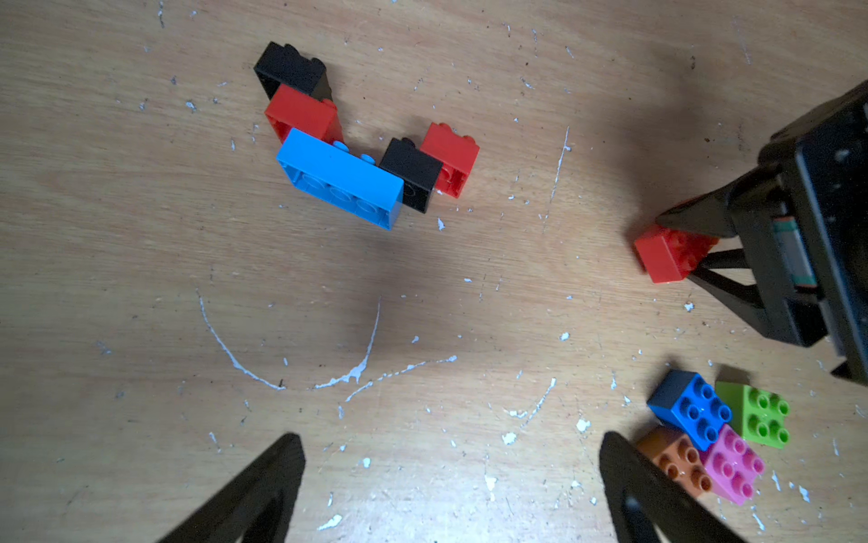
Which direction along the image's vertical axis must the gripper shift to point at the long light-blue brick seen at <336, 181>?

Up.

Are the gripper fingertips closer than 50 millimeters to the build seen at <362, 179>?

No.

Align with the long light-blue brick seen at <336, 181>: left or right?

Left.

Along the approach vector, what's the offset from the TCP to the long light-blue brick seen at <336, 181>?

Approximately 100 millimeters.

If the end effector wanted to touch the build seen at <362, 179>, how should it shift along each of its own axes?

43 millimeters to the left, then 57 millimeters up, then 103 millimeters forward.

